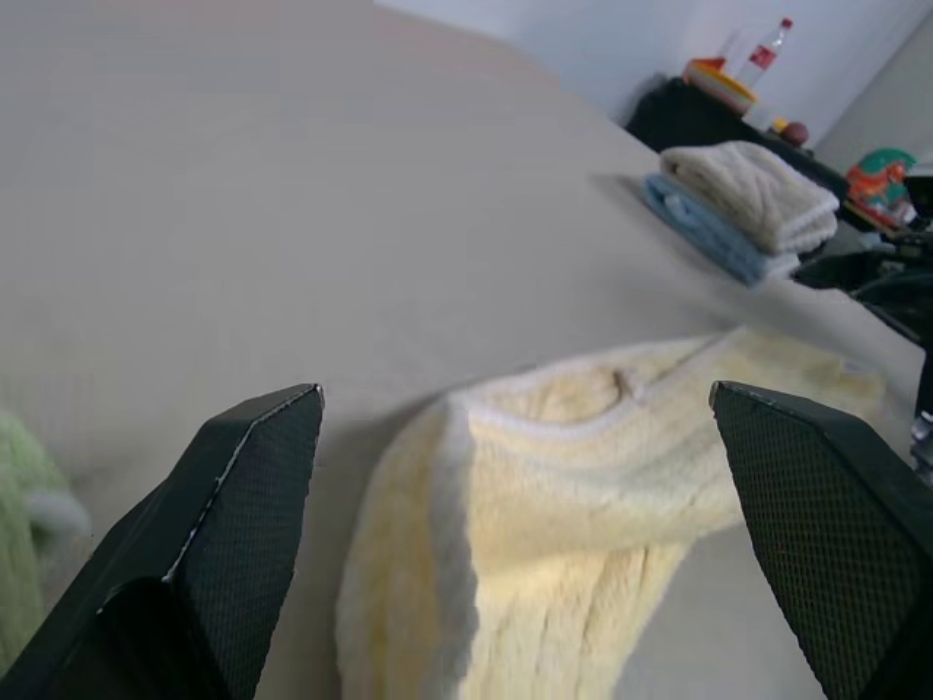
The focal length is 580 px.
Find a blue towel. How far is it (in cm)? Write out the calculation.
Pixel: (720, 241)
Edge pixels: (645, 185), (766, 274)
Size in pixels = √((766 - 645)² + (274 - 185)²) = 150 px
Physical size ≈ 15.4 cm
Distance from the camera = focal length · physical size / size in pixels = 580 · 15.4 / 150 = 59.5 cm
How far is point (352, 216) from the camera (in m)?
0.32
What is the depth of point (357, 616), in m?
0.15
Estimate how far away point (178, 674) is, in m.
0.06
